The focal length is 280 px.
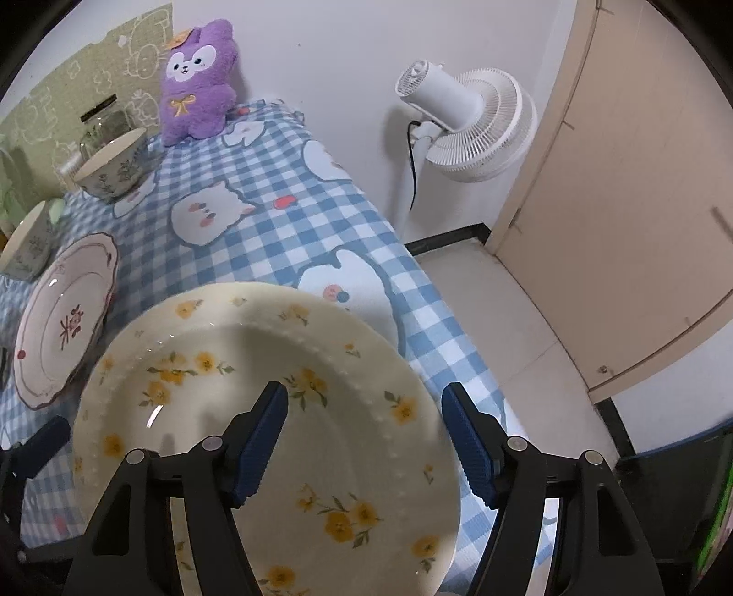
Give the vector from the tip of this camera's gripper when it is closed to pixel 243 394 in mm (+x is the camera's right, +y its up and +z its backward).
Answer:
(-65, -5, -6)

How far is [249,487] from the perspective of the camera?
6.8 cm

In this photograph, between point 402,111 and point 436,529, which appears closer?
point 436,529

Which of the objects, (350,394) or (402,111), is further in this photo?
(402,111)

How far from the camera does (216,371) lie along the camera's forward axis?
13.4 centimetres

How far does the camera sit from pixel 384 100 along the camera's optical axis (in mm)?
517

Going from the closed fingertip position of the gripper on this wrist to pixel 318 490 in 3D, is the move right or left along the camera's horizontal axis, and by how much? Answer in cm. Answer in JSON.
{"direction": "left", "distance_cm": 2.3}

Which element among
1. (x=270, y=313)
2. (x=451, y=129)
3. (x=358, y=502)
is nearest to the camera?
(x=358, y=502)

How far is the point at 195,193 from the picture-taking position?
245mm

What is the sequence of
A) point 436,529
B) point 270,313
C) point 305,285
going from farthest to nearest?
1. point 305,285
2. point 270,313
3. point 436,529

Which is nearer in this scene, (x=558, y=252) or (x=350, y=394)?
(x=350, y=394)

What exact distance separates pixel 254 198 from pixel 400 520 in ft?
0.89

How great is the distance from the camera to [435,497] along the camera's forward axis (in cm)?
9.0

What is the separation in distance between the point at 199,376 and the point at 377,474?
10.3 cm

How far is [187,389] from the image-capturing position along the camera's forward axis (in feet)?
0.42

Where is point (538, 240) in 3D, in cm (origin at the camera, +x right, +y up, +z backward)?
(68.8, 29.3, -94.1)

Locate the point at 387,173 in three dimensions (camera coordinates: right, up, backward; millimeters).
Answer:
(64, 397, -721)

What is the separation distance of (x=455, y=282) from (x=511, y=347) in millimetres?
352

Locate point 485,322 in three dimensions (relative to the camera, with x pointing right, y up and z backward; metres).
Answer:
(0.473, -0.030, -1.033)

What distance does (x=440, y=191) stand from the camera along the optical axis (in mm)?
897

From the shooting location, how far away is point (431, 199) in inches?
35.95

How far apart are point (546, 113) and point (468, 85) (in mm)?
503

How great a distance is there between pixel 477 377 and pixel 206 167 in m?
0.36

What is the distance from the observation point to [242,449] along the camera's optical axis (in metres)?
0.07

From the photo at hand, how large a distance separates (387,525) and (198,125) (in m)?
0.50

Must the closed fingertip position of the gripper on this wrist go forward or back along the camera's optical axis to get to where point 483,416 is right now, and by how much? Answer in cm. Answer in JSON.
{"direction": "back", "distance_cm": 4.0}

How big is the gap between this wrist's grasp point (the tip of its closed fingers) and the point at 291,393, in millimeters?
38
